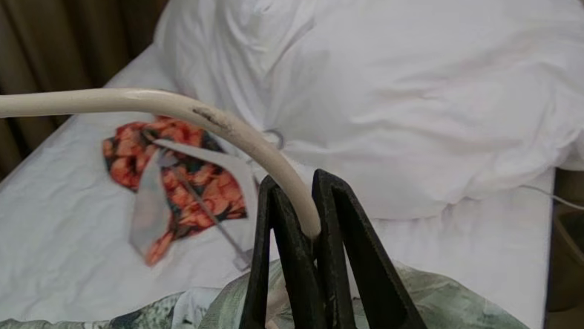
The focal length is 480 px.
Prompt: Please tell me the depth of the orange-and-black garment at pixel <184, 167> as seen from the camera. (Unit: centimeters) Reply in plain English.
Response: Depth: 110.2cm.

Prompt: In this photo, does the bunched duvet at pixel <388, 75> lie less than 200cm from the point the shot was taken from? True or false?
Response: true

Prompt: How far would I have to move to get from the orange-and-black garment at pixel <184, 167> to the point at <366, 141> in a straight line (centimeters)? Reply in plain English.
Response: Roughly 42.5cm in a straight line.

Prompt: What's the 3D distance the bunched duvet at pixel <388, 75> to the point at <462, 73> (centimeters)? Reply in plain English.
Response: My estimate is 15.5cm.

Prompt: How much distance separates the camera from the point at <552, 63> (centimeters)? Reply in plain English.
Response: Looks like 103.7cm.

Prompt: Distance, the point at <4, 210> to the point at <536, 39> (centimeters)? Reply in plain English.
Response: Close to 120.0cm.

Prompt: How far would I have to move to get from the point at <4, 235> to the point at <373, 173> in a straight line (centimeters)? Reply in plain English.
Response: About 78.4cm.

